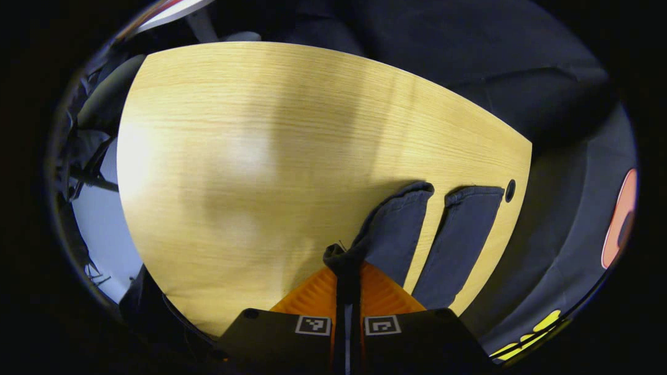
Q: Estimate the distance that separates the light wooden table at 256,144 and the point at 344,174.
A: They're about 2.7 inches apart.
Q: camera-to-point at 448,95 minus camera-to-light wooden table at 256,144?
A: The point at 448,95 sits 1.2 inches further back.
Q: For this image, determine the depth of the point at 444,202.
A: It's 7.4 inches away.
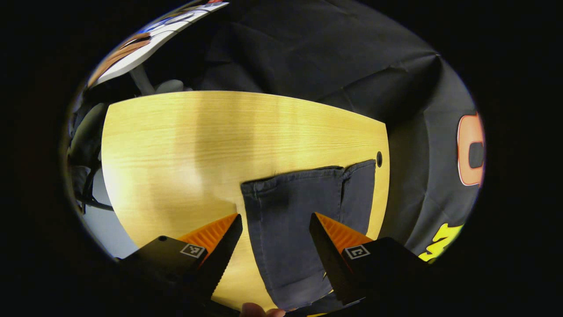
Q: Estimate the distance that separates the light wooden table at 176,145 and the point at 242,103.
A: They're about 3.9 inches apart.
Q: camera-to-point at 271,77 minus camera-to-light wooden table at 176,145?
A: The point at 271,77 sits 15.1 inches further back.
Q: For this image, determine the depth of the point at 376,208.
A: It's 15.1 inches away.
